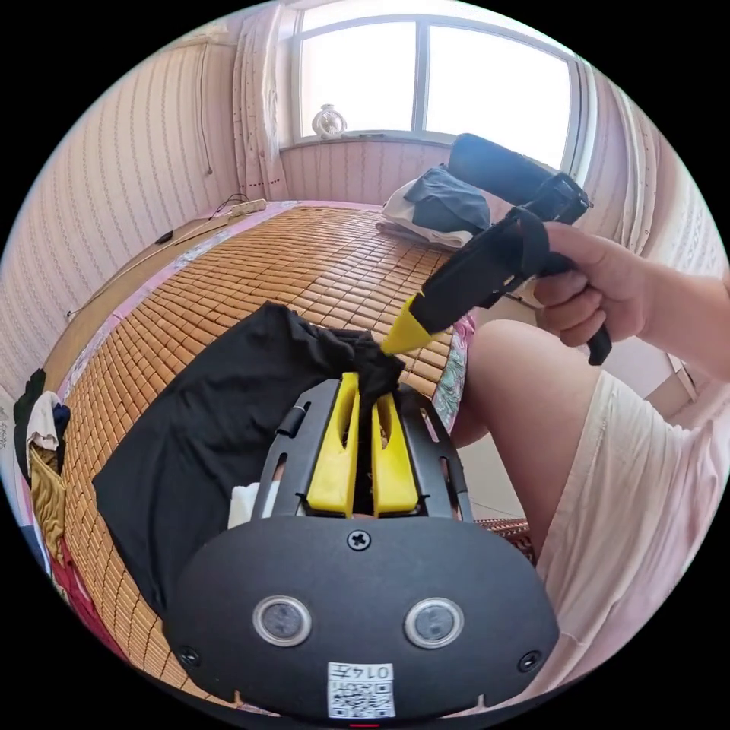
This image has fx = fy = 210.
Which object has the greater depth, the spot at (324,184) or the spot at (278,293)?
the spot at (324,184)
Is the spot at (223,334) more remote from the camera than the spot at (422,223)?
no
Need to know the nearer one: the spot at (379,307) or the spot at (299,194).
the spot at (379,307)
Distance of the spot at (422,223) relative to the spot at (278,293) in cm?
around 38.3 centimetres
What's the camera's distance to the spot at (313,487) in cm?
around 6.2 centimetres
